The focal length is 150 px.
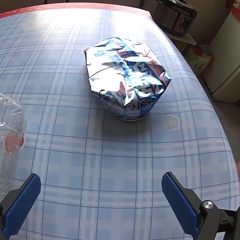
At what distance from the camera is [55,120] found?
148mm

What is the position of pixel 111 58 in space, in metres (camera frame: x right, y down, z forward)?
(-0.009, -0.076, 0.172)

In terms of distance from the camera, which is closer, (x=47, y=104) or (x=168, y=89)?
(x=47, y=104)

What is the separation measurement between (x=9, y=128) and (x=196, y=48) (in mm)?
1524

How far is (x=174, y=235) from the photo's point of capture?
107 millimetres

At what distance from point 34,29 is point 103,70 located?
7.79 inches

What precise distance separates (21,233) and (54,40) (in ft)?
0.888

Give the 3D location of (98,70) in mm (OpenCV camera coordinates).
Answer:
(-22, -54, 157)

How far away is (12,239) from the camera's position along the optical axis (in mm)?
82

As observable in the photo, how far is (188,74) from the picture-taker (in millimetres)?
197

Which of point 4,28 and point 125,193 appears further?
point 4,28

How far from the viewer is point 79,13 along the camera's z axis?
26.4 centimetres

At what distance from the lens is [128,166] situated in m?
0.141

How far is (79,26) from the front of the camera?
0.236m

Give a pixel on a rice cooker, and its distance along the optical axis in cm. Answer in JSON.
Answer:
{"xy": [176, 17], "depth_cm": 74.7}

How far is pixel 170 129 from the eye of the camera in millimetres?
160

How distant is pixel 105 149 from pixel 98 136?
0.015 m

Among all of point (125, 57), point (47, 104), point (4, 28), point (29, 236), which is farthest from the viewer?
point (4, 28)
